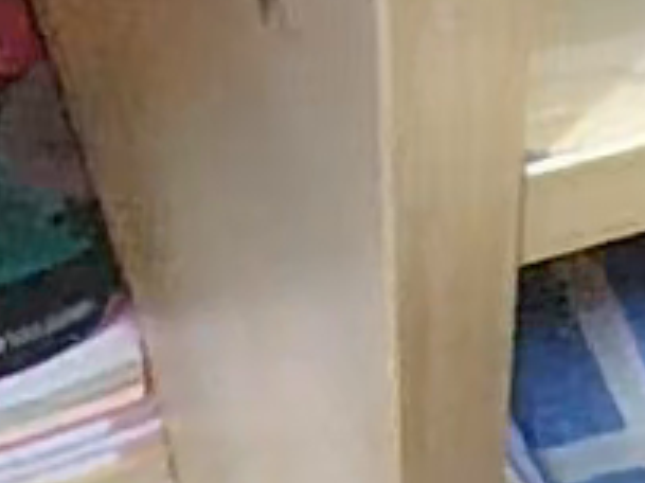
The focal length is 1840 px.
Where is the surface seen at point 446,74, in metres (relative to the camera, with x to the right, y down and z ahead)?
(0.013, -0.017, 0.189)

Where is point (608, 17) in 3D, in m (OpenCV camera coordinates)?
(0.034, -0.026, 0.219)

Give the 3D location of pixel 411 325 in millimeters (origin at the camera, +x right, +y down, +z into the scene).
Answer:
(11, 10, 220)

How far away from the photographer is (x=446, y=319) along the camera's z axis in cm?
22.1

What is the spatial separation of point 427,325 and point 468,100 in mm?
37

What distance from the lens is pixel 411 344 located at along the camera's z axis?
0.731 ft

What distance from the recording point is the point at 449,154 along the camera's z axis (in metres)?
0.20

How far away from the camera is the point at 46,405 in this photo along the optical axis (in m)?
0.72

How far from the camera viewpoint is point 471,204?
20.6cm

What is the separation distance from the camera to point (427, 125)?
0.19 meters

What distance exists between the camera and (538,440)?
2.689 ft

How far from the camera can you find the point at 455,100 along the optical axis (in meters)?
0.19

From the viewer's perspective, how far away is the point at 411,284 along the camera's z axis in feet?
0.70
